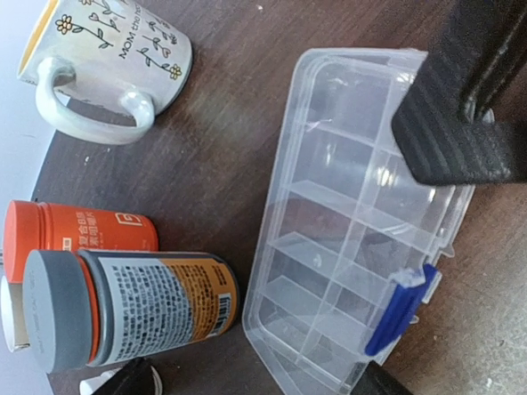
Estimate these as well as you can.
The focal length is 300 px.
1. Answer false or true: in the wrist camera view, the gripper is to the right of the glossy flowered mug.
true
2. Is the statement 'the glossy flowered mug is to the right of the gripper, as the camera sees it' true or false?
false
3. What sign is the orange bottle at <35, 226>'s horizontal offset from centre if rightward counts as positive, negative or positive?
negative
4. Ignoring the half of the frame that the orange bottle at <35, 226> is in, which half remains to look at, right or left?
right
